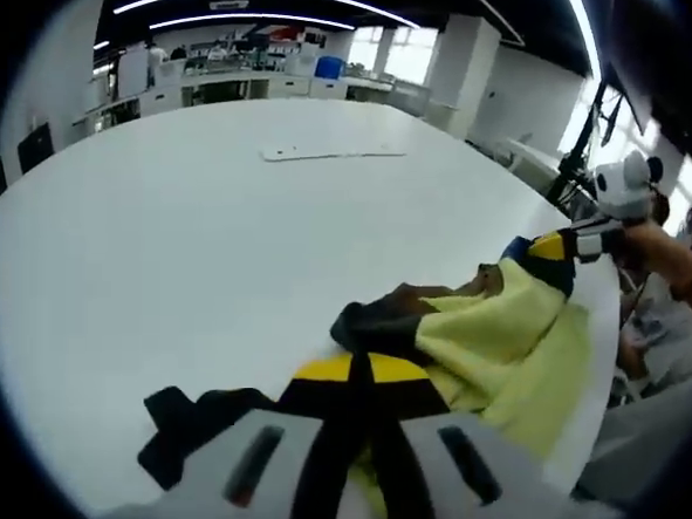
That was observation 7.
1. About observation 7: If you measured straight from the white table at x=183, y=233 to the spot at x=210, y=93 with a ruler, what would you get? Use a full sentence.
The direct distance between the white table at x=183, y=233 and the spot at x=210, y=93 works out to 307.1 centimeters.
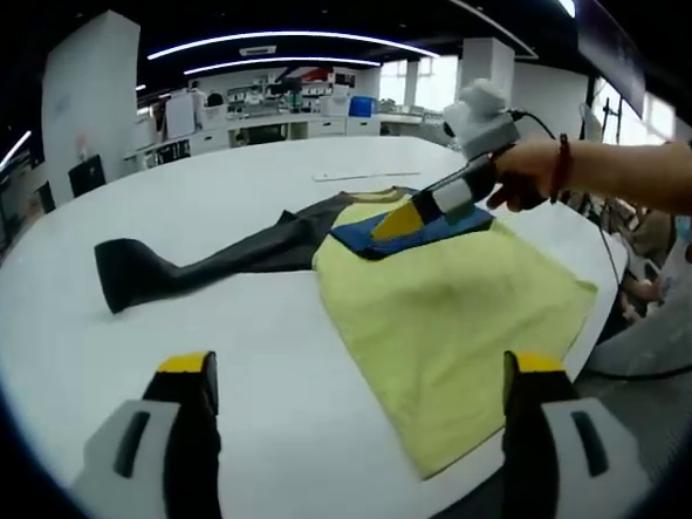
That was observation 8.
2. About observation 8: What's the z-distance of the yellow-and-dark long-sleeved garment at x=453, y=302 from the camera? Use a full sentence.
Measured from the camera, the yellow-and-dark long-sleeved garment at x=453, y=302 is 25.0 centimeters away.
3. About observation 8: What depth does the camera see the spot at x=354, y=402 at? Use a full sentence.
From where the picture was taken, the spot at x=354, y=402 is about 16.7 centimeters away.
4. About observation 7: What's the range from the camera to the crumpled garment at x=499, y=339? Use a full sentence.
The crumpled garment at x=499, y=339 appears at a camera distance of 15.9 centimeters.
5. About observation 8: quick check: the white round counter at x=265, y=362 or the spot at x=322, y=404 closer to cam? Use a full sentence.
Measured from the camera, the closer of the white round counter at x=265, y=362 and the spot at x=322, y=404 is the spot at x=322, y=404.
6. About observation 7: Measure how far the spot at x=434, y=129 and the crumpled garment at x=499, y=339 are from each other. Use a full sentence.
From the spot at x=434, y=129 to the crumpled garment at x=499, y=339 it is 90.8 centimeters.
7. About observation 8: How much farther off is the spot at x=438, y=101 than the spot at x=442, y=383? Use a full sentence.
Behind the spot at x=442, y=383, at a greater camera distance, sits the spot at x=438, y=101, by 453.3 centimeters.
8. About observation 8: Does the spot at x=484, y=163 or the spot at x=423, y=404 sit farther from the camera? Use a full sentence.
Checking the spot at x=484, y=163 against the spot at x=423, y=404, the farther from the camera turns out to be the spot at x=484, y=163.
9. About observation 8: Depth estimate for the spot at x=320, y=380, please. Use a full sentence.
Seen from the camera, the spot at x=320, y=380 lies at a depth of 18.2 centimeters.
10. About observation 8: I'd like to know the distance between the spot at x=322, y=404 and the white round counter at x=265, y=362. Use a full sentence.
From the spot at x=322, y=404 to the white round counter at x=265, y=362 it is 6.2 centimeters.
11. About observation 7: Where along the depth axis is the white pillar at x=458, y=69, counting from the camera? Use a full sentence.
The distance between the lens and the white pillar at x=458, y=69 is 298.6 centimeters.
